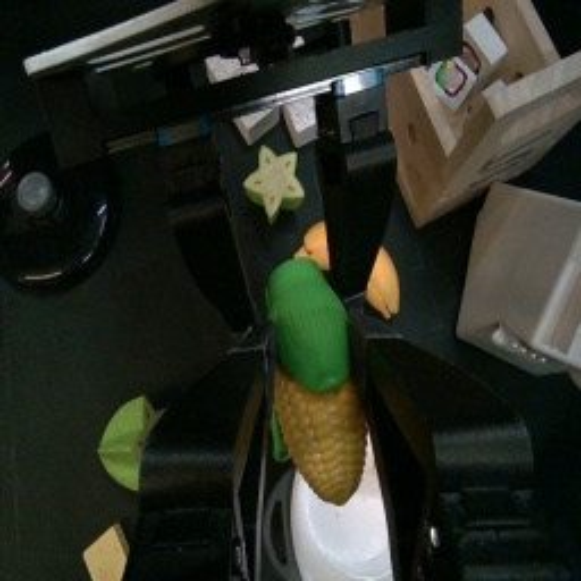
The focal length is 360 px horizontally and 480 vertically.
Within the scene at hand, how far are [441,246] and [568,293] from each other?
144 mm

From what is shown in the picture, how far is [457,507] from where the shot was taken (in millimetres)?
70

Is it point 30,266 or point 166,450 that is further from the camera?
point 30,266

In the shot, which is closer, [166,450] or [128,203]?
[166,450]

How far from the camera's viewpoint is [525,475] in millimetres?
72

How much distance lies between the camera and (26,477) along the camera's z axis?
11.48 inches

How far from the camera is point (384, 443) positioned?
0.112 meters

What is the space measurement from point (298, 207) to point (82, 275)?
0.677 feet

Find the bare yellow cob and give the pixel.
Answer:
(321, 436)

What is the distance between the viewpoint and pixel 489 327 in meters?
0.278

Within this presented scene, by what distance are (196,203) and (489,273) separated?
0.264m

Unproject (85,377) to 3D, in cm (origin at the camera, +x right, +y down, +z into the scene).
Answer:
(-18.0, 5.7, 31.0)

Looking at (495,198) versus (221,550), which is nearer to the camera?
(221,550)

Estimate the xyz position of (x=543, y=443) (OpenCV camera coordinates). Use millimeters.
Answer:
(227, 103, 316)

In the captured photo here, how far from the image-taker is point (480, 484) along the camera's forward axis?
72mm

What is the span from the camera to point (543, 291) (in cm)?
22.6

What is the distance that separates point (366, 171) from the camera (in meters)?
0.134

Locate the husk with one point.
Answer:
(307, 323)

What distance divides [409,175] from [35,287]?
0.358 metres
